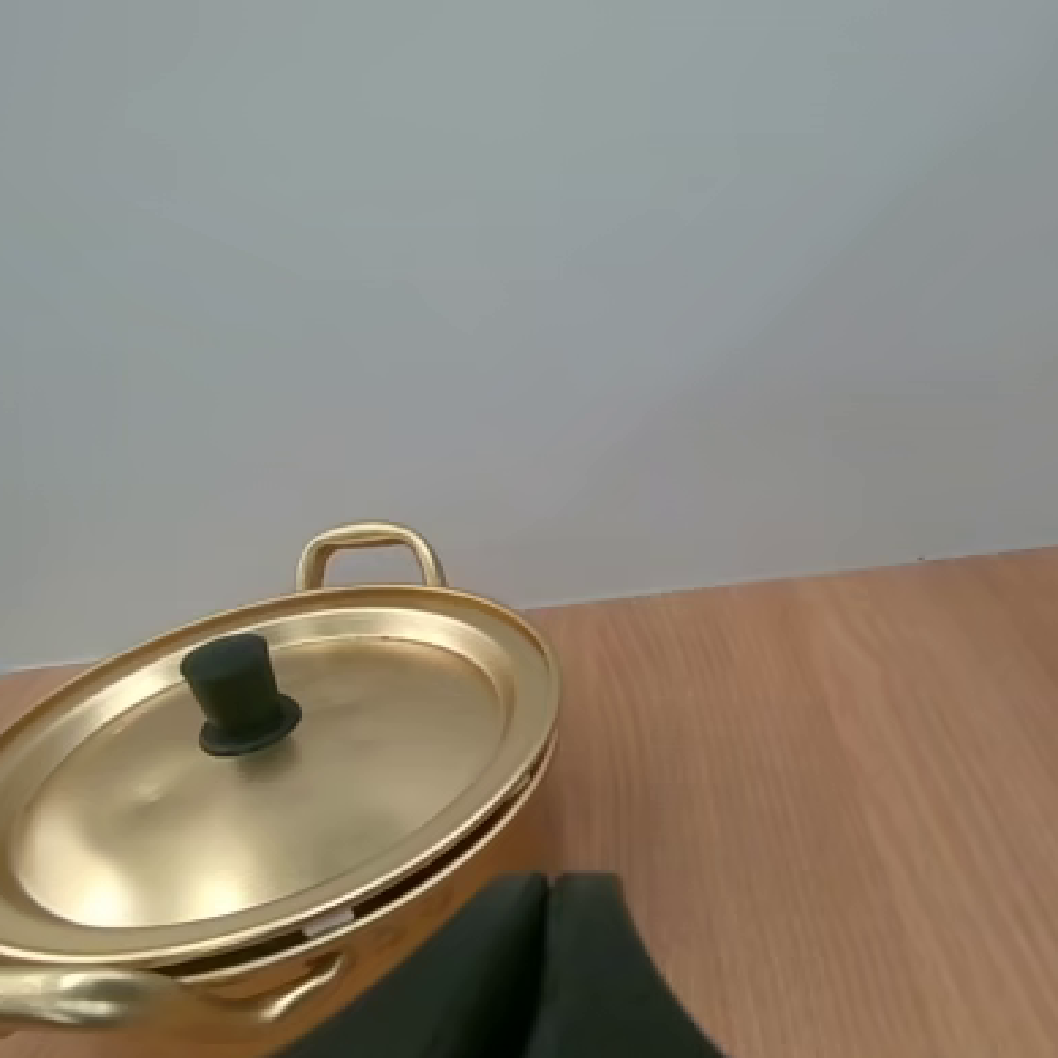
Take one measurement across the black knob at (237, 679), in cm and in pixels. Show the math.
Actual size ≈ 3.0 cm
Endpoints: (227, 638), (256, 751)
Apparent size = sqrt((256 - 227)^2 + (751 - 638)^2) = 117 px
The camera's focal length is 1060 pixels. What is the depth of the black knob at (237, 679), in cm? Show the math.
Depth = focal length * actual size / apparent size = 1060 * 3.0 / 117 = 27.2 cm
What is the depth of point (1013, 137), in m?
0.407
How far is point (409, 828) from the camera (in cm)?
24.9
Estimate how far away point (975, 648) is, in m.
0.427
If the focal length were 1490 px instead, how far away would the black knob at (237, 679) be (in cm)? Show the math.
Depth = focal length * actual size / apparent size = 1490 * 3.0 / 117 = 38.2 cm
